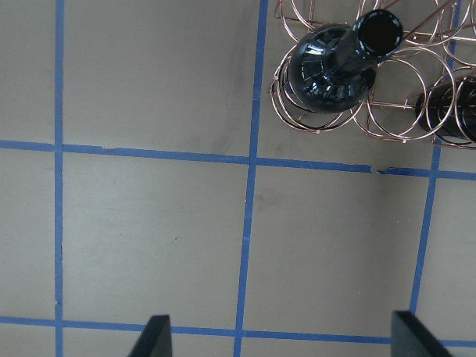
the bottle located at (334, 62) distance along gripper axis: 4.2 in
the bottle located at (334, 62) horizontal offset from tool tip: right: 1.8 in
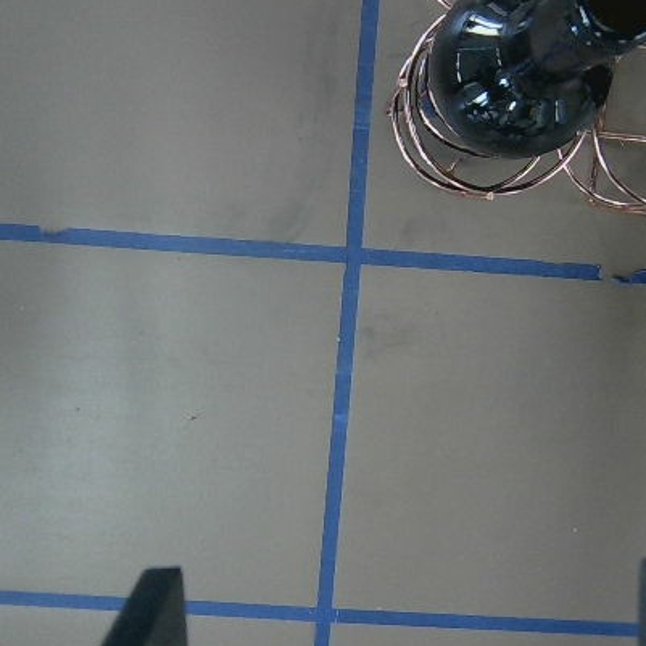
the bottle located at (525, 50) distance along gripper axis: 3.9 in
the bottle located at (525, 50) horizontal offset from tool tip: right: 1.8 in
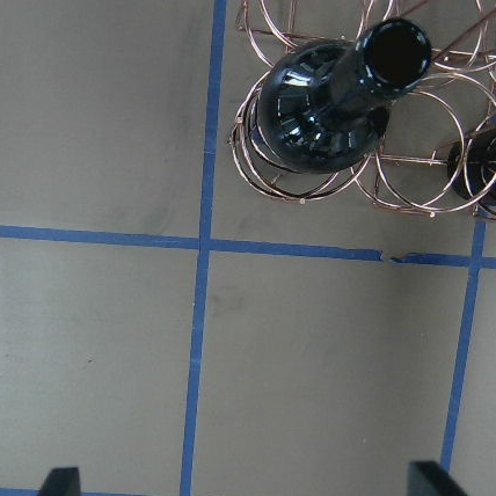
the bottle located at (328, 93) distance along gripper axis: 3.9 in
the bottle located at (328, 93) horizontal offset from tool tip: right: 1.8 in
